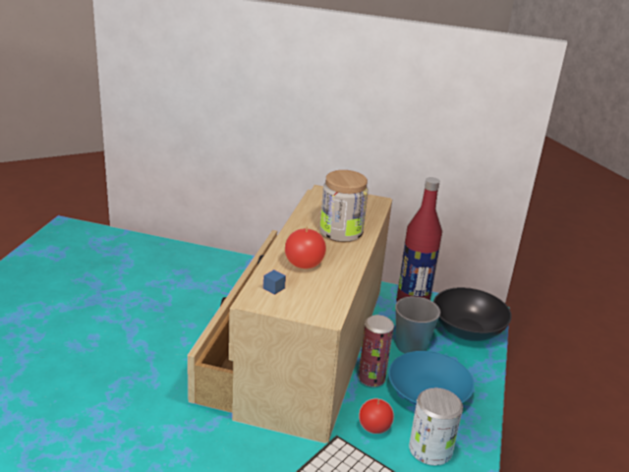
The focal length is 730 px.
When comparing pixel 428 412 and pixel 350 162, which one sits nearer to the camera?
pixel 428 412

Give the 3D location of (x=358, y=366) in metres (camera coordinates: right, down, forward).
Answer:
(0.086, 0.255, 1.438)

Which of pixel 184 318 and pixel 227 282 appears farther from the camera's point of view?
pixel 227 282

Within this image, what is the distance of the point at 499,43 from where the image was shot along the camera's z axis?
1.657 metres

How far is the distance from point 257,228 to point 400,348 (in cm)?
70.7

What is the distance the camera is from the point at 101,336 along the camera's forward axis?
4.797 ft

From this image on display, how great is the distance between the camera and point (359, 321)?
4.486ft

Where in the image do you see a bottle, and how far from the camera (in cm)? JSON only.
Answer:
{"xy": [422, 247], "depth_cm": 153.6}

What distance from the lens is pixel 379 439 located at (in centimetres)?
127.1

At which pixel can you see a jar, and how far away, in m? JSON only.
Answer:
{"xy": [344, 206], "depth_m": 1.335}

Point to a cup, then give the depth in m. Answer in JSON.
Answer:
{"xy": [413, 330], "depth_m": 1.437}

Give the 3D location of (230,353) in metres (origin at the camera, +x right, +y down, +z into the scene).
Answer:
(-0.141, 0.197, 1.227)

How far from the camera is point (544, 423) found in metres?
2.338

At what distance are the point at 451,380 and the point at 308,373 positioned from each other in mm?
354

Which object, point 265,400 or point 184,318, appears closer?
point 265,400

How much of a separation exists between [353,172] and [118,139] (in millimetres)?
921

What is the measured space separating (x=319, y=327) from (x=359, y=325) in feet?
0.831

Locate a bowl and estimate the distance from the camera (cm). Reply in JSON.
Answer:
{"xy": [429, 374], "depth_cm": 142.6}

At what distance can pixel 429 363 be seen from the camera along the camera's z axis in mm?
1437

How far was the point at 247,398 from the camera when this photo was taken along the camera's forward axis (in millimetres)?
1252

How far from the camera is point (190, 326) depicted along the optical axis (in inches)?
59.46
